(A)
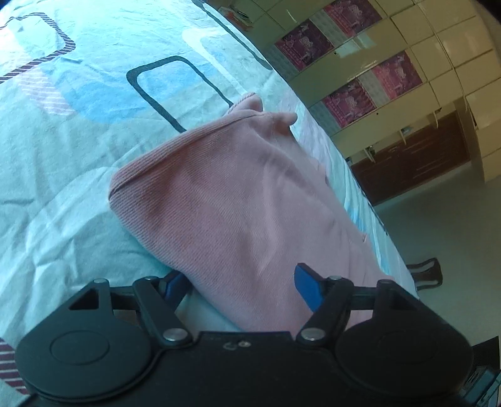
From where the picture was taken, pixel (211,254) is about 14 centimetres away.
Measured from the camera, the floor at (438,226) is 222 centimetres away.
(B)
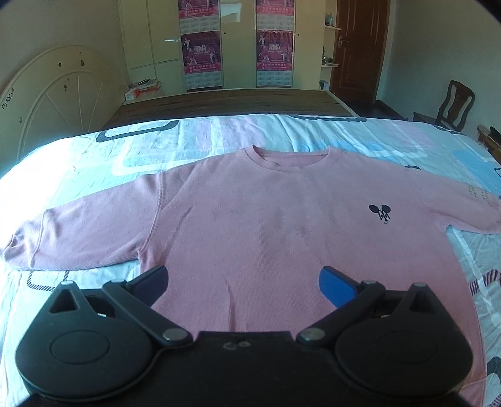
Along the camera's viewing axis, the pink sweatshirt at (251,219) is 34 centimetres out.
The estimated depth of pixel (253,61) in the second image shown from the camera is 203 centimetres.
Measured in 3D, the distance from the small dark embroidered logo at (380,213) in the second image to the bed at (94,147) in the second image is 68 centimetres.
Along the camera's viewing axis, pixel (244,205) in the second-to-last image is 19 centimetres out.
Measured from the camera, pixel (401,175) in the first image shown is 277 centimetres away.
